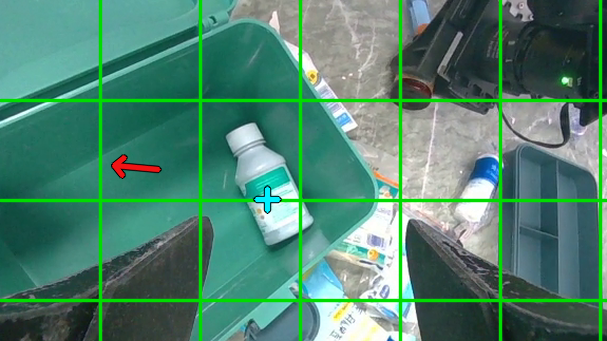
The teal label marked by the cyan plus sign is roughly 1.6 inches across.
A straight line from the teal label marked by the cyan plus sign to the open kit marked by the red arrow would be 4.9 inches long.
